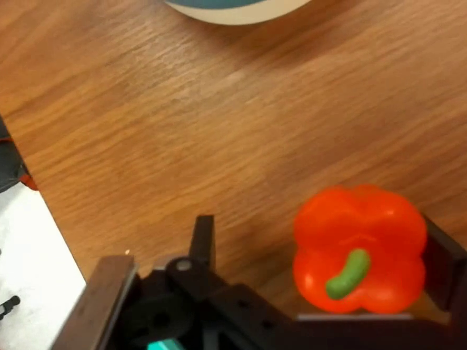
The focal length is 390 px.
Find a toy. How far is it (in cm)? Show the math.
Position in the image: (359, 227)
Opposite edges: (298, 248), (423, 249)
Apparent size = √((423 − 298)² + (249 − 248)²) = 125 px
Physical size ≈ 4.2 cm
Distance = focal length × physical size / apparent size = 390 × 4.2 / 125 = 13.1 cm
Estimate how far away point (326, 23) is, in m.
0.180
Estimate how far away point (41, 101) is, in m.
0.215
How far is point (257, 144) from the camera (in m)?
0.196
